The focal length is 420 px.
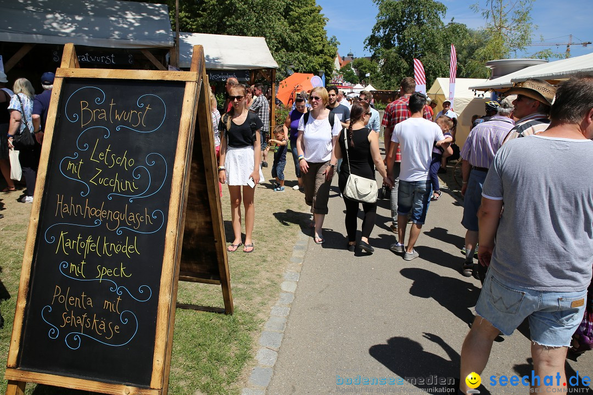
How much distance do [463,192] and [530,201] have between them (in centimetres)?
272

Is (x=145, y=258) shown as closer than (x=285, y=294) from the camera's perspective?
Yes

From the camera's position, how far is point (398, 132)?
16.1 feet

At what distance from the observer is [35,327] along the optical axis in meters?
2.25

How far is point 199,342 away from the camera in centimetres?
318

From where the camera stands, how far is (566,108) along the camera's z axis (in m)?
2.11

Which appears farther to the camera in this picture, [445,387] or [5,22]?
[5,22]

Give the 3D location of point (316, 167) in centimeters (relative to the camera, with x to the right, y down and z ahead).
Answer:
(26, -40, 551)

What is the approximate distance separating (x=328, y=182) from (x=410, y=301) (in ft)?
6.45

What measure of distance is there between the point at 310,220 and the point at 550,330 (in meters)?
4.59

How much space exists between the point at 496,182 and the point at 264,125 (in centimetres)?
680

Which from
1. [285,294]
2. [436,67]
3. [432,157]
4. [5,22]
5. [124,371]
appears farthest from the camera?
[436,67]

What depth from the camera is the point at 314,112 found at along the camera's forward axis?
5.41 meters

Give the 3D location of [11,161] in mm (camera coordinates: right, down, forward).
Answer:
(-4260, -546, 6293)

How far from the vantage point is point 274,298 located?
4.02 metres

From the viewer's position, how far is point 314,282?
443 centimetres

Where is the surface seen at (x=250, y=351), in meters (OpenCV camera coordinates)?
(-0.34, 1.15, 3.14)

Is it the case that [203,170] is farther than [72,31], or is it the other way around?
[72,31]

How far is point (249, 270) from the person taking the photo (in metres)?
4.57

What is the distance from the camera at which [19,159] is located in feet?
21.7

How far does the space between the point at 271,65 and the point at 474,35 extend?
148ft

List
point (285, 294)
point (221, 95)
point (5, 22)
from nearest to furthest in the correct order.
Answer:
point (285, 294), point (5, 22), point (221, 95)

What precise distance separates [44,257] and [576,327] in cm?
289
